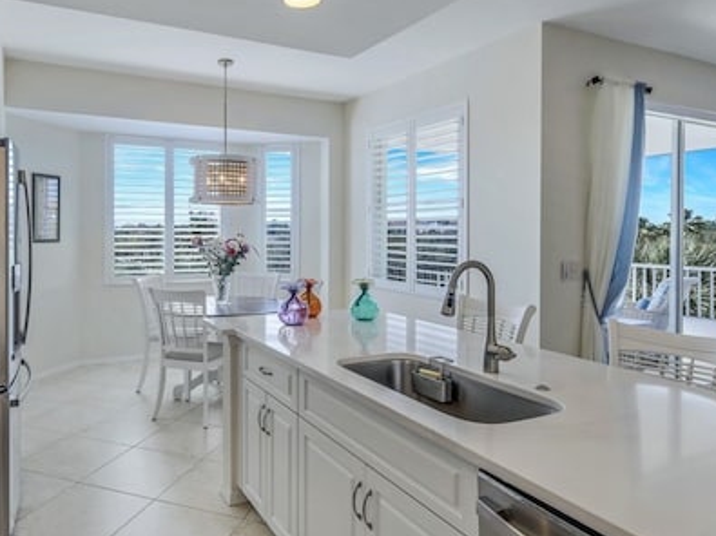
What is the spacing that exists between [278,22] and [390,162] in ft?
9.07

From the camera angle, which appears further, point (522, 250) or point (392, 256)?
point (392, 256)

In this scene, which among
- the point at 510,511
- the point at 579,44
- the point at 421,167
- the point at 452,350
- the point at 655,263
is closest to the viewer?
the point at 510,511

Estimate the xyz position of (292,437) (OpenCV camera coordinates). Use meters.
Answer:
(-0.27, 0.67, 2.05)

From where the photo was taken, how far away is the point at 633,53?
416 cm

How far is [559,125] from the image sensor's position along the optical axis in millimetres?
3760

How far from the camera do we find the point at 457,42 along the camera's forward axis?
394cm

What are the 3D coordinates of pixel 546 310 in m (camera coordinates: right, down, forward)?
(1.25, 0.28, 3.80)

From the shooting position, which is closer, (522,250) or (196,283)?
(522,250)

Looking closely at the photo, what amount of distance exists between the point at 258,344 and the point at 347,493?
77 cm

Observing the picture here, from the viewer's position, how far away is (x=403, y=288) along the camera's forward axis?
501 centimetres

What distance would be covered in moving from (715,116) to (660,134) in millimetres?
422

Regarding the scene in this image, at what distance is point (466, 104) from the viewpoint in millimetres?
4197

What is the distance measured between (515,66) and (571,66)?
0.37 meters

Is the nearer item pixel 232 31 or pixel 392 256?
pixel 232 31

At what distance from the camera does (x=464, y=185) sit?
4280mm

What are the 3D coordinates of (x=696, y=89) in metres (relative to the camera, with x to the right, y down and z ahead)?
(2.76, -1.51, 4.66)

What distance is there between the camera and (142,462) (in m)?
3.06

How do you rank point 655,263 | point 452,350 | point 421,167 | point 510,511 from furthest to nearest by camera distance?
1. point 655,263
2. point 421,167
3. point 452,350
4. point 510,511

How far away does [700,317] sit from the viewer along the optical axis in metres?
6.16

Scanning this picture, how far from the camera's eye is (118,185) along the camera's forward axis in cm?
502

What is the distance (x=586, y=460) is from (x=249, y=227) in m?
5.01

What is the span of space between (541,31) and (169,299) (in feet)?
10.6
